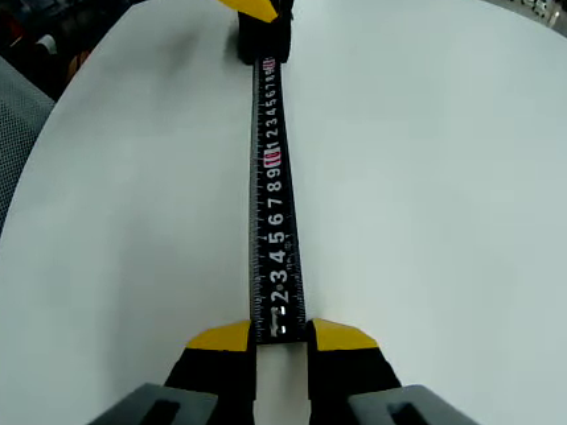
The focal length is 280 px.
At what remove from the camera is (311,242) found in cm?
15.2

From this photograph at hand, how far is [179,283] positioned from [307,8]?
1.084 ft

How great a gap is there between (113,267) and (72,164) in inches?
4.42

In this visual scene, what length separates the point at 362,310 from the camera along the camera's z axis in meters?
0.134

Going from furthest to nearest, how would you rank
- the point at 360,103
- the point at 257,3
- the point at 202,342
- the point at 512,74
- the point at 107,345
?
the point at 512,74 → the point at 360,103 → the point at 257,3 → the point at 107,345 → the point at 202,342

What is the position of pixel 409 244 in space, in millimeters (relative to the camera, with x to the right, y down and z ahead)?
(71, 19, 148)

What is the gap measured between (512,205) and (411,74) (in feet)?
0.476

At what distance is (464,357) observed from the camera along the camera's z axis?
11.7cm

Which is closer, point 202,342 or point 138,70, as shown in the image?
point 202,342

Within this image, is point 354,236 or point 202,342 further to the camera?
point 354,236

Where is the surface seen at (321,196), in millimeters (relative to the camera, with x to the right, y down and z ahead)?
(23, -10, 164)

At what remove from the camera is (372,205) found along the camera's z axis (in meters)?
0.160

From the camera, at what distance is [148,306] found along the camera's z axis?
0.455 feet

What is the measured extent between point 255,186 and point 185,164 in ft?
0.186

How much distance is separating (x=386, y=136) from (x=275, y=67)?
10.4 cm

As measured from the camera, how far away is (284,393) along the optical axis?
0.117 m

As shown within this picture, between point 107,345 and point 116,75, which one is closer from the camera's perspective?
point 107,345

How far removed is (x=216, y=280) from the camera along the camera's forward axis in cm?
14.5

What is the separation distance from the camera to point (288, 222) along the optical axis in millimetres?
144

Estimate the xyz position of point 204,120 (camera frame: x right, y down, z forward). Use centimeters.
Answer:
(-6.0, -6.8, 19.6)

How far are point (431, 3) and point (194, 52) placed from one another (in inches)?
14.62

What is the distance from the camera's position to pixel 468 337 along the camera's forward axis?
12.1 cm

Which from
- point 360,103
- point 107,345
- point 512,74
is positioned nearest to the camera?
point 107,345
